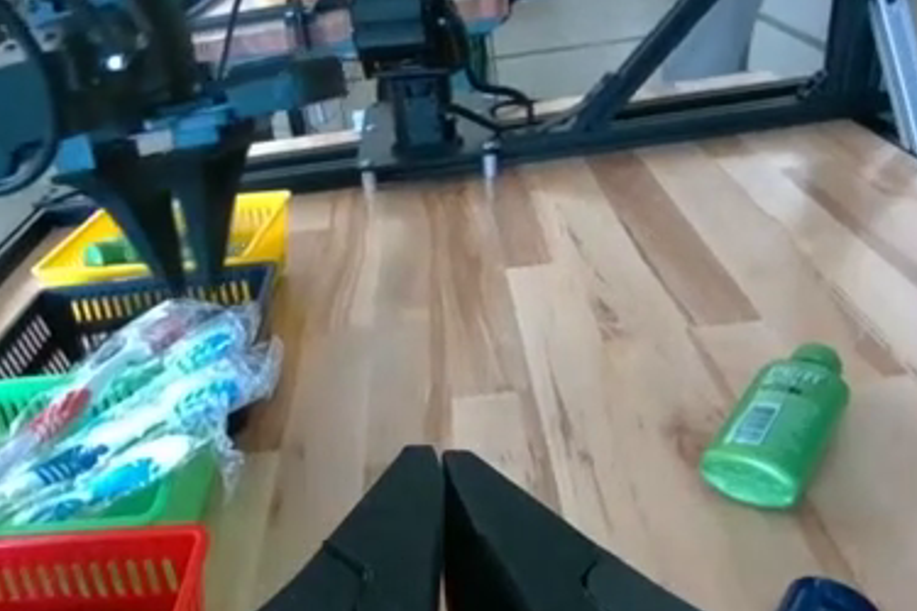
how far is the green bottle at x=766, y=450 from the yellow basket at x=255, y=245 in real life
Answer: 12.5 inches
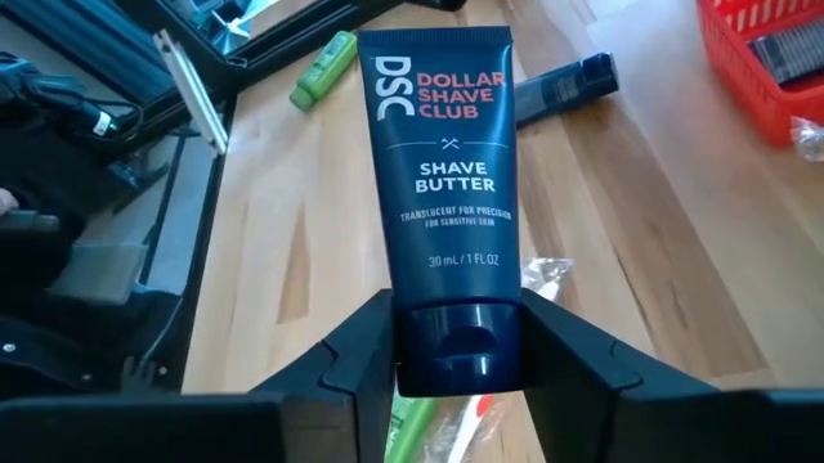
how far is the green bottle at x=318, y=77 from the red basket at x=770, y=109 in real life
Answer: 15.1 inches
